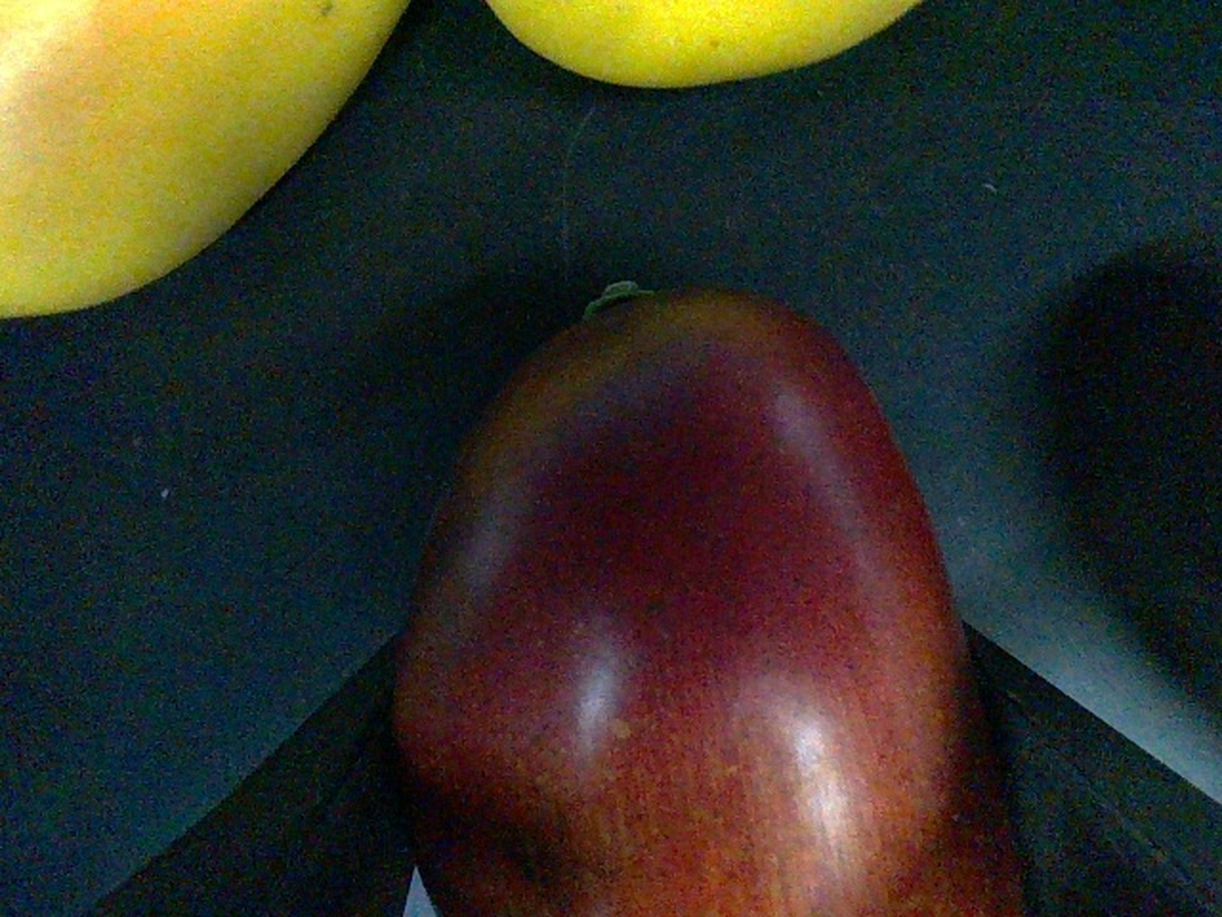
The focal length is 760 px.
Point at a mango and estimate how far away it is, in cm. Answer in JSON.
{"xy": [688, 610], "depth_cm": 6.7}
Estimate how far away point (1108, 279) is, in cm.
11.4
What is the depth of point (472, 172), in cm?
13.1
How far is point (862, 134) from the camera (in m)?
0.12
